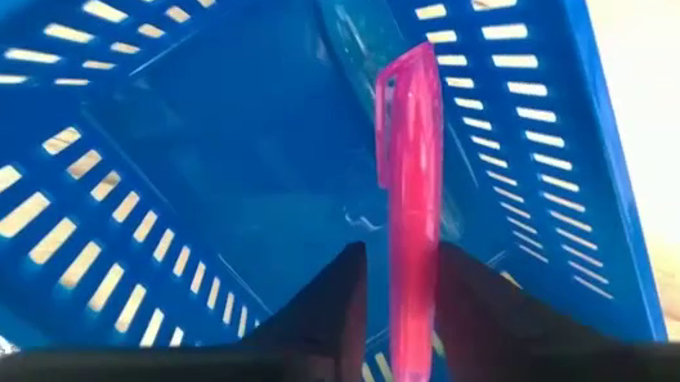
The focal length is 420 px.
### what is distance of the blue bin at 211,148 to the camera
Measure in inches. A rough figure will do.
5

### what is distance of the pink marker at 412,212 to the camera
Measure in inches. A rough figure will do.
4

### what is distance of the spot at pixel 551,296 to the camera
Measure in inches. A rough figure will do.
6

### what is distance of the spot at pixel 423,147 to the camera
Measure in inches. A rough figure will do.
4

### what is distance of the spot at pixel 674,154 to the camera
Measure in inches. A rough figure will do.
7

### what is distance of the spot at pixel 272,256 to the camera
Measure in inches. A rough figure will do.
6

